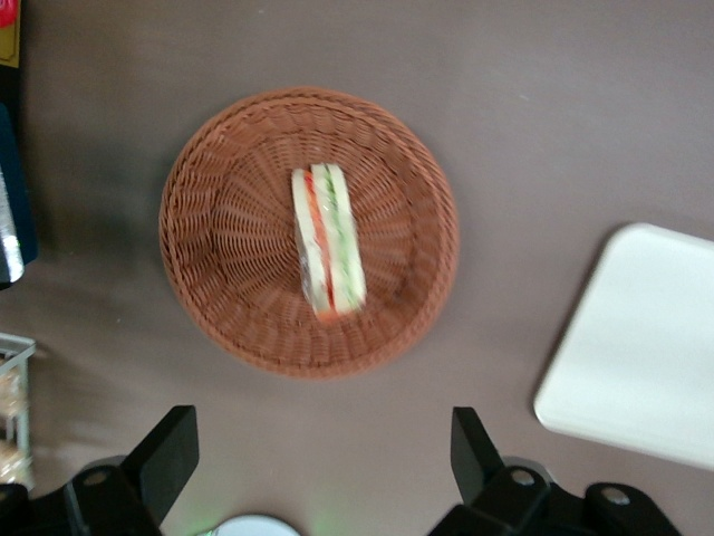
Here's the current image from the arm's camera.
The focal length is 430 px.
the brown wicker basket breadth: 29cm
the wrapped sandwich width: 6cm
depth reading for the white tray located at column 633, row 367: 51cm
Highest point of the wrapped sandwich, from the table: 12cm
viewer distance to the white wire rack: 52cm
